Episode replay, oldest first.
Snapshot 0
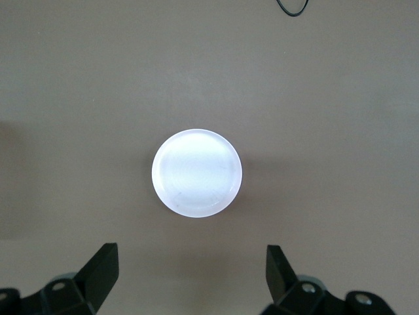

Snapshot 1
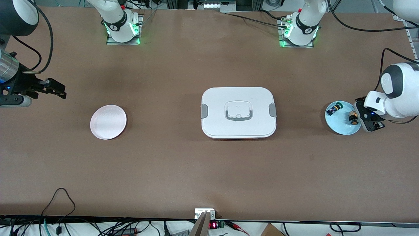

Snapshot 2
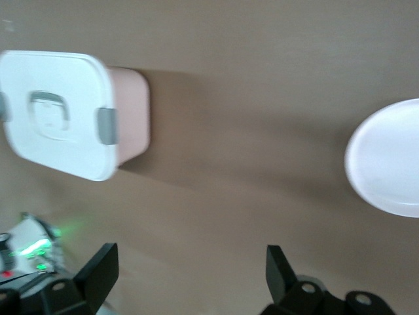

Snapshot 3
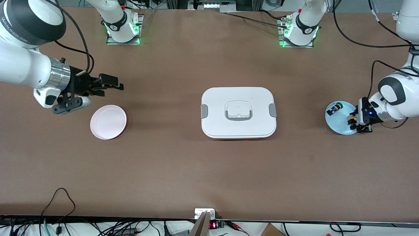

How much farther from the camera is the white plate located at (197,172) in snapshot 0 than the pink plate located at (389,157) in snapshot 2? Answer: 5.2 in
